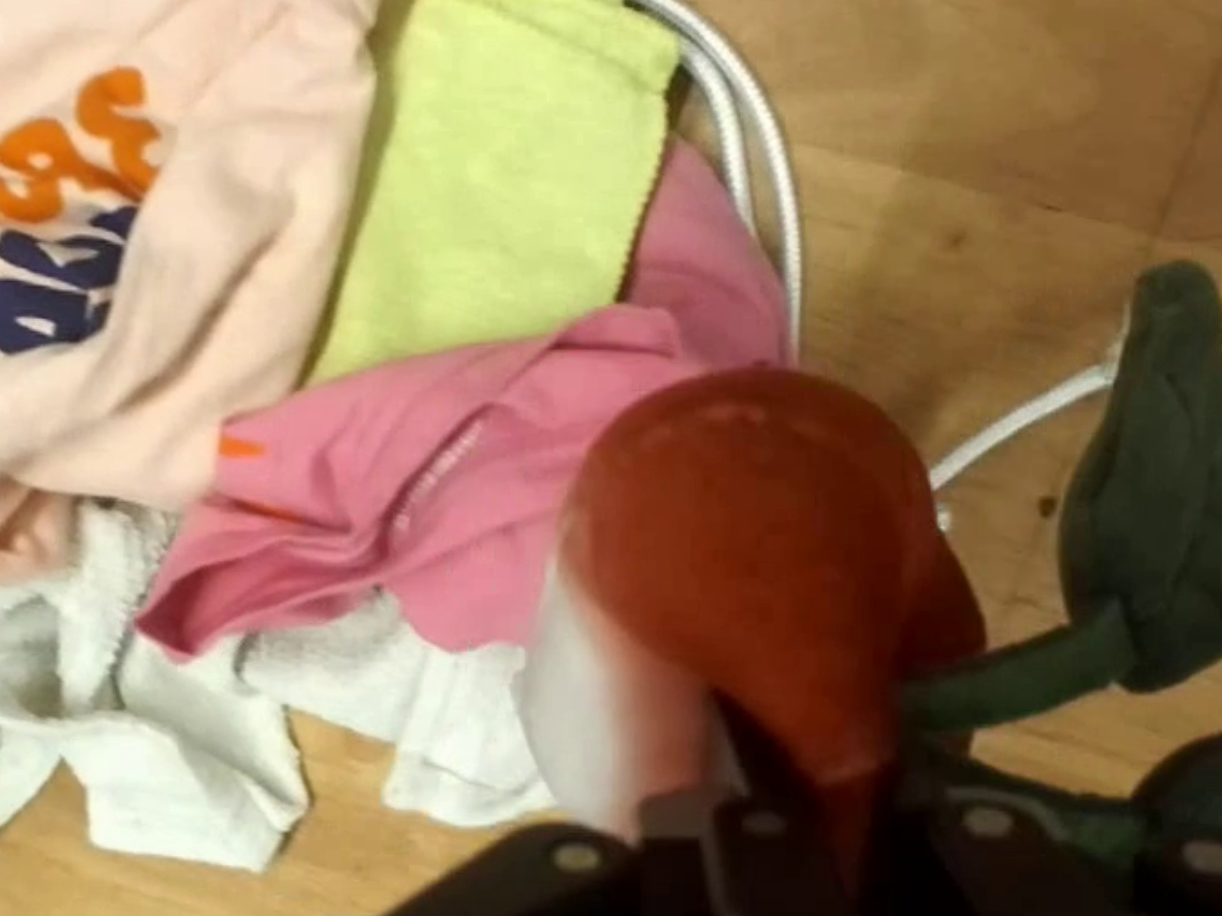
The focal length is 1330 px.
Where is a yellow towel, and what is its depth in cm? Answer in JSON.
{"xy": [518, 124], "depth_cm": 33.5}
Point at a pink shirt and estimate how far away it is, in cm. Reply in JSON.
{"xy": [397, 473], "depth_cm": 33.1}
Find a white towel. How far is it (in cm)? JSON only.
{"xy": [19, 685], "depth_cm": 42.1}
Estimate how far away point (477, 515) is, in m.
0.328
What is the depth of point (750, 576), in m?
0.157
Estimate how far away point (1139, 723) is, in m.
0.401
